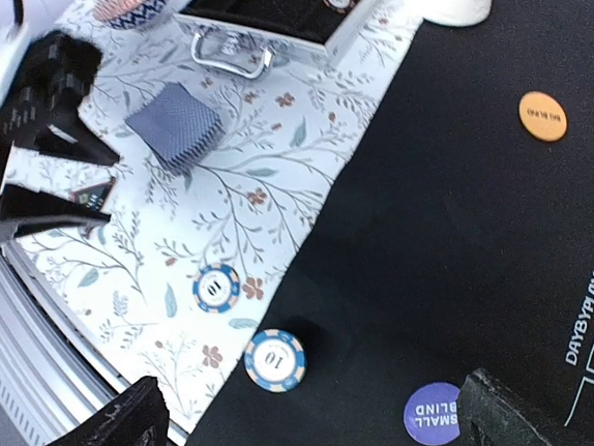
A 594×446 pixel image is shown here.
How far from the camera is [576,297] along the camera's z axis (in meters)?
0.205

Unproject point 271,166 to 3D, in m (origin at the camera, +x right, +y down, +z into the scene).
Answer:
(-0.021, -0.047, 0.291)

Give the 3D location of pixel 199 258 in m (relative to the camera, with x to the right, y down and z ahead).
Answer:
(-0.079, 0.029, 0.279)

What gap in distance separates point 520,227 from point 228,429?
26.5 centimetres

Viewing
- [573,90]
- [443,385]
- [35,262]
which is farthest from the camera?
[35,262]

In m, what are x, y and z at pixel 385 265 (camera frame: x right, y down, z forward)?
(0.063, 0.030, 0.245)

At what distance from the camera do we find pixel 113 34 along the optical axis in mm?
415

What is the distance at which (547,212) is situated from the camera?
228mm

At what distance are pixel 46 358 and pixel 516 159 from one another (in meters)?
0.479

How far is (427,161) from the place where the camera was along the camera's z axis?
262mm

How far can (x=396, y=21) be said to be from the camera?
315mm

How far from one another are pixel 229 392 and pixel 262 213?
0.462ft

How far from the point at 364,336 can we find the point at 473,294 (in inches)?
3.27

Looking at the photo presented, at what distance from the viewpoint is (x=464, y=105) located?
0.885 feet

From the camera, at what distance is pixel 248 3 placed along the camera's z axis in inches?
14.12

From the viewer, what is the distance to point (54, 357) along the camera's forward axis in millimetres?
281

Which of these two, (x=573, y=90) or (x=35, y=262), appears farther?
(x=35, y=262)

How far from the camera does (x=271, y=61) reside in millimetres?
309

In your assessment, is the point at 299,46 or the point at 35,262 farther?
the point at 35,262

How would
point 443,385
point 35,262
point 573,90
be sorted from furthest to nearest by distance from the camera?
point 35,262, point 573,90, point 443,385

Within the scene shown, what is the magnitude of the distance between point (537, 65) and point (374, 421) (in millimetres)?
348

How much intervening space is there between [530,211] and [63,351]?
43.6 cm

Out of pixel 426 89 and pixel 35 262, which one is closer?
pixel 426 89
